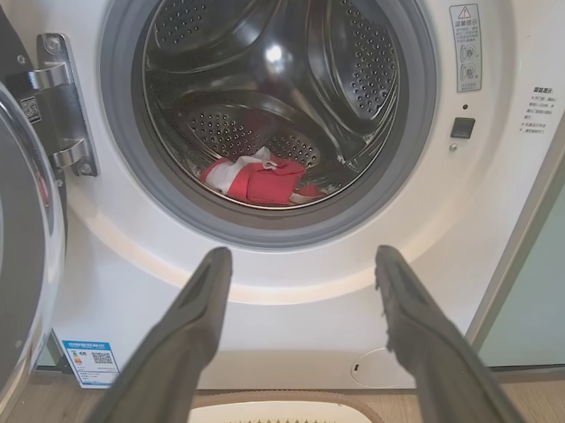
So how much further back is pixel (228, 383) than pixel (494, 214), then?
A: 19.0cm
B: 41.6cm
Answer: A
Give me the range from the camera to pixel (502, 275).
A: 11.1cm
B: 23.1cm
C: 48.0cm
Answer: C
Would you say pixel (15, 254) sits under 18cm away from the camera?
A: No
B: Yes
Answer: A
